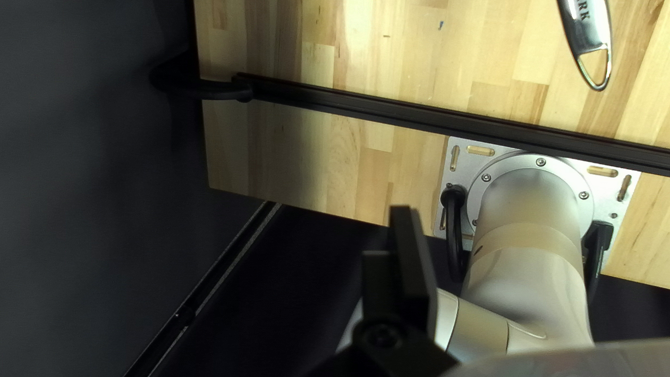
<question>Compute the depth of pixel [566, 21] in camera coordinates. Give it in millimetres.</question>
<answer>341 millimetres</answer>
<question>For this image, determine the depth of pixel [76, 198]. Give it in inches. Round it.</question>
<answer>23 inches</answer>
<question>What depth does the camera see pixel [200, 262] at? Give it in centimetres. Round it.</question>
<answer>91 centimetres</answer>
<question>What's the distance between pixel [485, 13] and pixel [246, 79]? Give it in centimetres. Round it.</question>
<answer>25 centimetres</answer>
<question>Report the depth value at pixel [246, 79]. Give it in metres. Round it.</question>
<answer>0.62 metres</answer>
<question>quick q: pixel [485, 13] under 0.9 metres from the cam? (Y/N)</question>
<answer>Y</answer>
